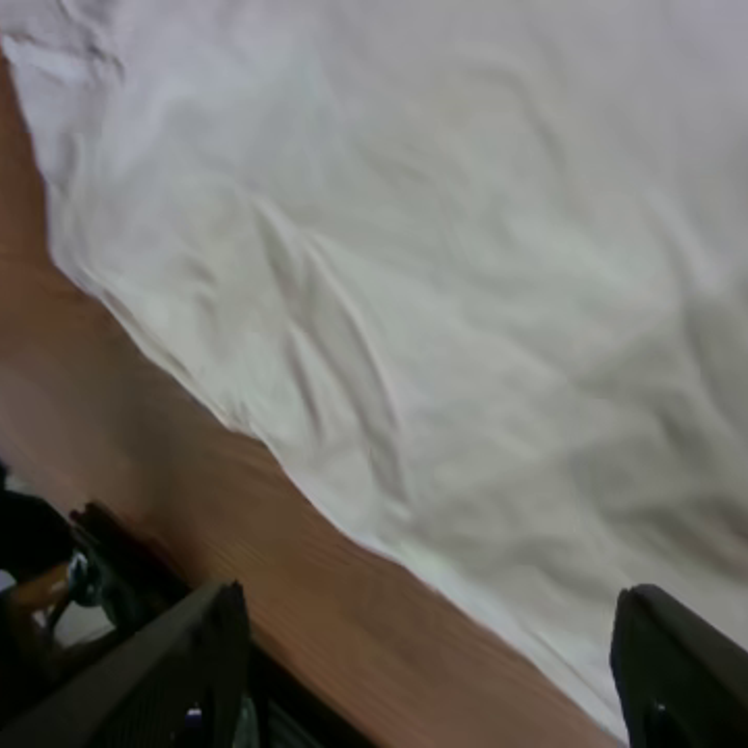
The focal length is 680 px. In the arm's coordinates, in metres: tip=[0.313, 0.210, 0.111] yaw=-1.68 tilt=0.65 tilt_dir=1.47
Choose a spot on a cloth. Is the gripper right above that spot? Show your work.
Cloth: at (616, 271)
Going straight down, the gripper lands at: (703, 354)
Offset right in the picture ≈ -0.028 m
Offset up in the picture ≈ 0.017 m
Picture right, in the arm's axes = (cos(yaw), sin(yaw)) = (cos(-1.68), sin(-1.68)) = (-0.109, -0.994)
Picture up, in the arm's axes = (-sin(yaw), cos(yaw)) = (0.994, -0.109)
Move = offset right · picture right + offset up · picture up = -0.028 · (-0.109, -0.994) + 0.017 · (0.994, -0.109) = (0.020, 0.026) m
Target = tip + move = (0.313, 0.210) + (0.020, 0.026) = (0.333, 0.236) m
Distance to move = √(0.020² + 0.026²) = 0.033 m
Lined up (within 0.02 m)? 0.033 ≥ 0.02, so no
